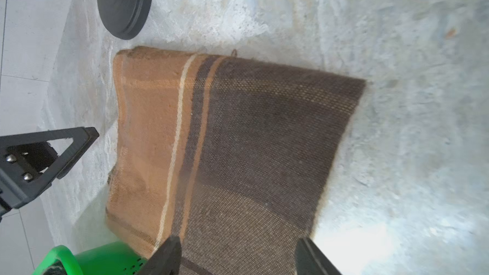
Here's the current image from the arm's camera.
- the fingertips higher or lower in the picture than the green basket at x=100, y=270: Higher.
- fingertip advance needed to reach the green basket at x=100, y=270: 2.9 in.
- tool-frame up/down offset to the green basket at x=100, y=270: 6.4 in down.
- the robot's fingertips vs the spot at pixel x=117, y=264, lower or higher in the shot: Higher.
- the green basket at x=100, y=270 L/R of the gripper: Left.
